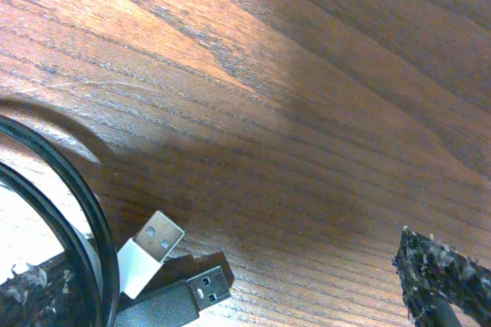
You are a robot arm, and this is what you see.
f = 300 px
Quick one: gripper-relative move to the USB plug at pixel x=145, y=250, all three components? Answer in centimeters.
Left: 3.1 cm, up: 0.7 cm, forward: 0.2 cm.

